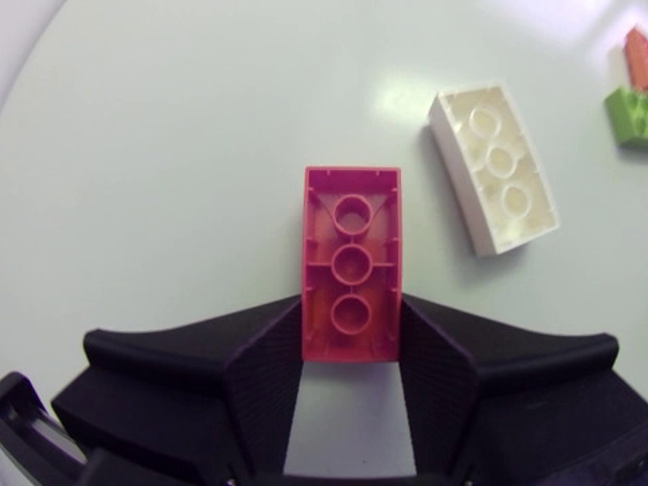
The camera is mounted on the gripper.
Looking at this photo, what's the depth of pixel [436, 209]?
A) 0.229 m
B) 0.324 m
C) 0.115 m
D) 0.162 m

C

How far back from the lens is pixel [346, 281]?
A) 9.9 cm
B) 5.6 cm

A

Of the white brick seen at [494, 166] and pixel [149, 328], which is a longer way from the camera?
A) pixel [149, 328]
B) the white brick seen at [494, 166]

A

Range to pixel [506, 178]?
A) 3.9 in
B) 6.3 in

A

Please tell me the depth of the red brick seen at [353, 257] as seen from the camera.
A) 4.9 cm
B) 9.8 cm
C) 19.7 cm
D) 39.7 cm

B

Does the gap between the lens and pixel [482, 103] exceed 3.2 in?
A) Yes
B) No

A

